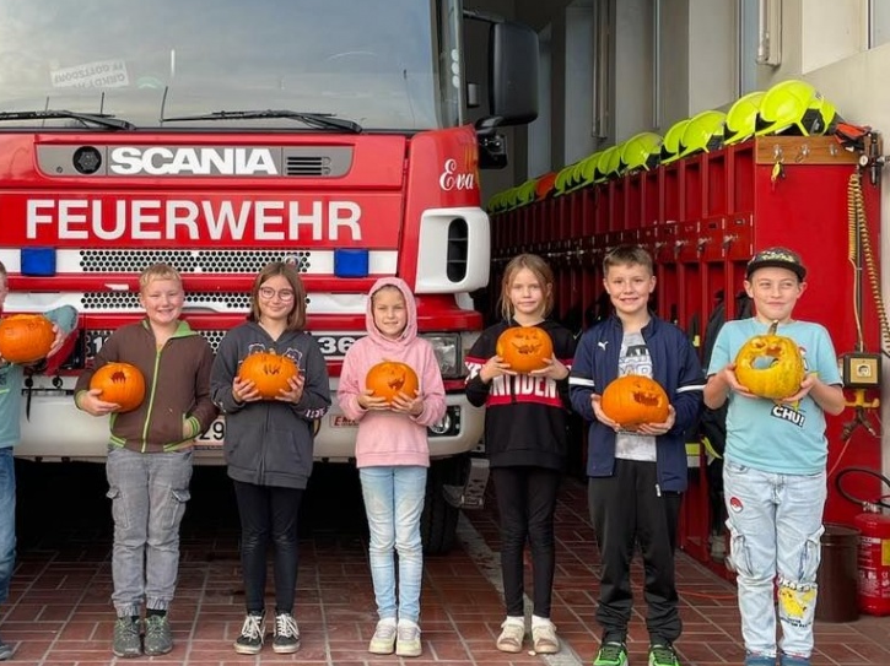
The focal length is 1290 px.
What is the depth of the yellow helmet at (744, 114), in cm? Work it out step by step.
Opposite edges: (747, 94), (736, 143)
Real size ≈ 26.1 cm
Size in the image = √((747 - 736)² + (143 - 94)²) = 50 px
Distance from the camera = focal length · real size / size in the image = 1290 · 26.1 / 50 = 673.4 cm
